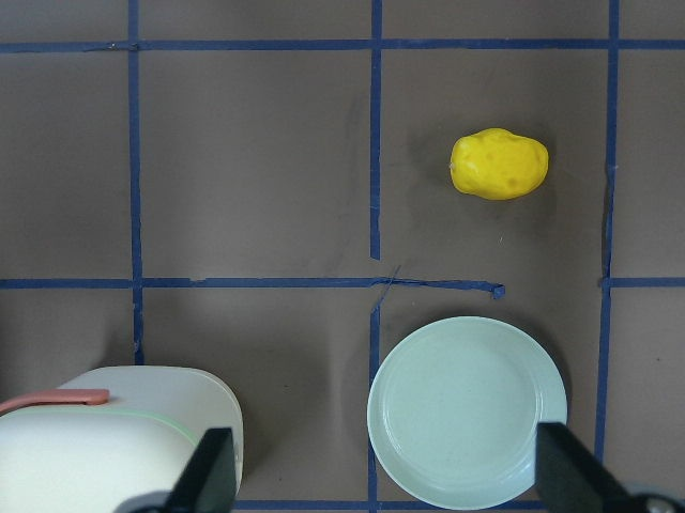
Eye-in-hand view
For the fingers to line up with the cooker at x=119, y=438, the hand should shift 17 centimeters to the left.
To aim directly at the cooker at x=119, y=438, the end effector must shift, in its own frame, down.
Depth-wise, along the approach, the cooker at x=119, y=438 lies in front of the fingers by 18 centimeters.
